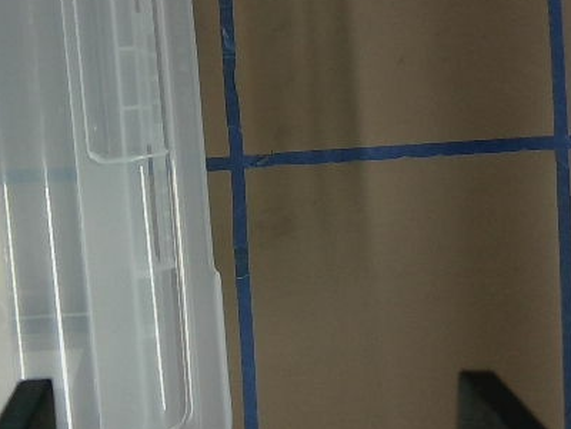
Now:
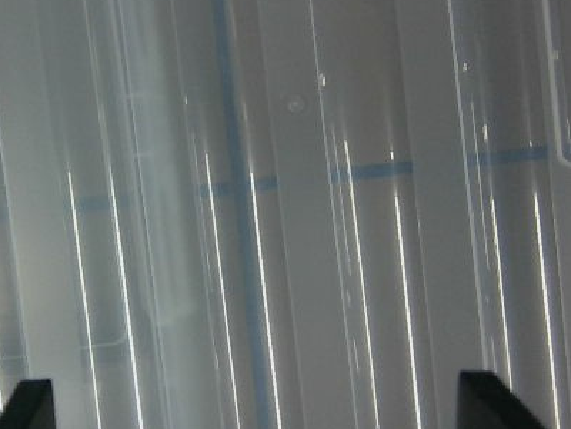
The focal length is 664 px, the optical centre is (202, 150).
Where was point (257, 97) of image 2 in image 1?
[261, 74]
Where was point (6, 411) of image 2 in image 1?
on the gripper
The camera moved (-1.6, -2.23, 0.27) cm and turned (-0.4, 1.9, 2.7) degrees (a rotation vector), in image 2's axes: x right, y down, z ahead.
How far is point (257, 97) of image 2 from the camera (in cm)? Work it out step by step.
In image 1: (261, 74)
Lens distortion: small
With the camera's turn undone = (261, 74) rotated by (0.4, -1.9, -2.7) degrees = (235, 67)
Disparity in y = 67 - 97 = -30 px
Pixels from centre = 67 - 150 = -83 px
Depth = (focal length * move down - pixels from centre * move ahead) / disparity = (664 * (-2.23) - (-83) * 0.27) / (-30) = (-1480.72 - (-22.41)) / (-30) = -1458.31 / (-30) = 48.6 cm
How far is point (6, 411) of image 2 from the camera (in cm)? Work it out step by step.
In image 1: it moves with the camera, so can't triangulate
Depth: about 13.0 cm
